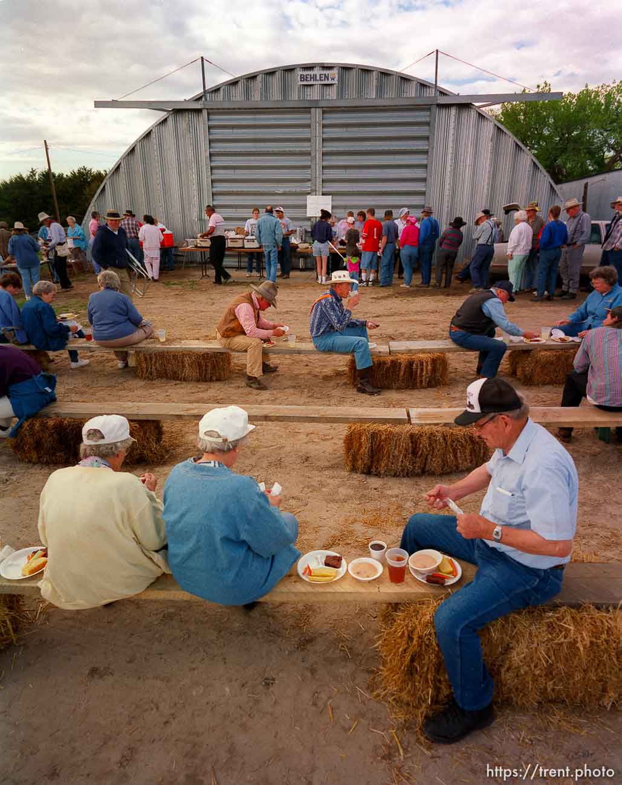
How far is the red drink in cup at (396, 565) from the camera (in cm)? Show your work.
Endpoints: (398, 548), (393, 583)
Actual size: about 18.0 cm
Size in the image = sqrt((398 - 393)^2 + (583 - 548)^2) = 35 px
Focal length: about 520 px
Depth = focal length * actual size / size in the image = 520 * 18.0 / 35 = 267.4 cm
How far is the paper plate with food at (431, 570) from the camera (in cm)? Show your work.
Endpoints: (407, 563), (462, 572)
Actual size: about 28.5 cm
Size in the image = sqrt((462 - 407)^2 + (572 - 563)^2) = 56 px
Depth = focal length * actual size / size in the image = 520 * 28.5 / 56 = 264.6 cm
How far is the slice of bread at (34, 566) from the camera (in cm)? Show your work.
Endpoints: (22, 567), (45, 567)
Actual size: about 12.1 cm
Size in the image = 45 - 22 = 23 px
Depth = focal length * actual size / size in the image = 520 * 12.1 / 23 = 273.6 cm
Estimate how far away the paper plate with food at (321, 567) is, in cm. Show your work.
Endpoints: (296, 567), (346, 567)
Actual size: about 26.8 cm
Size in the image = 346 - 296 = 50 px
Depth = focal length * actual size / size in the image = 520 * 26.8 / 50 = 278.7 cm
